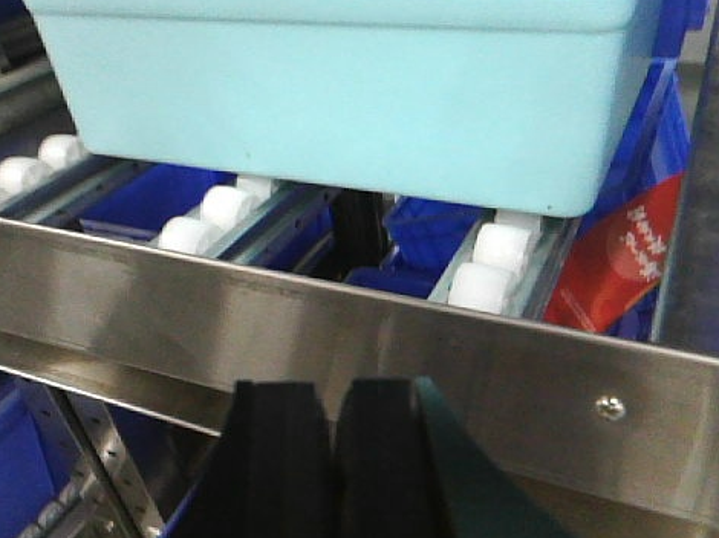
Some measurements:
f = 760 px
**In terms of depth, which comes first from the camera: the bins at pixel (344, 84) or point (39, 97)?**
Should be the bins at pixel (344, 84).

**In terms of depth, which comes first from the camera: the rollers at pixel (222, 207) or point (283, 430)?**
Should be point (283, 430).

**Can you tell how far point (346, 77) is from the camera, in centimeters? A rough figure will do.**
Point (346, 77) sits about 34 centimeters away.

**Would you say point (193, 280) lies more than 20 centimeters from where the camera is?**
Yes

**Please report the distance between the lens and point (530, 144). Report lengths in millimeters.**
About 330 millimeters.

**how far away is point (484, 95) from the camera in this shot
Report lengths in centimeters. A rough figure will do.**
I'd say 32 centimeters.

